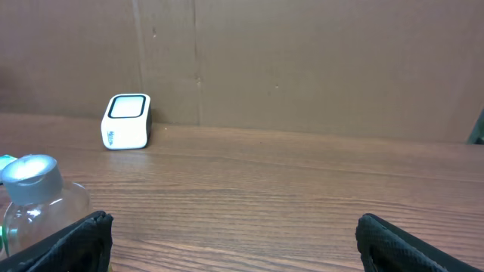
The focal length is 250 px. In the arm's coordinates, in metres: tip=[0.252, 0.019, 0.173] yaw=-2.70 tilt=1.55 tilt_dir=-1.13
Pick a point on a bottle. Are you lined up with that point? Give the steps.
Bottle: pixel (51, 201)
Going straight down, the gripper lands: below the picture
Error right in the picture ≈ -0.137 m
Error up in the picture ≈ 0.068 m
Picture right, in the arm's axes = (cos(yaw), sin(yaw)) = (cos(-2.70), sin(-2.70)) = (-0.904, -0.427)
Picture up, in the arm's axes = (-sin(yaw), cos(yaw)) = (0.427, -0.904)
Move = error right × picture right + error up × picture up = -0.137 × (-0.904, -0.427) + 0.068 × (0.427, -0.904) = (0.153, -0.003) m
Target = tip + move = (0.252, 0.019) + (0.153, -0.003) = (0.405, 0.016) m
Distance to move = √(0.153² + (-0.003)²) = 0.153 m
Lined up (within 0.02 m)? 0.153 ≥ 0.02, so no
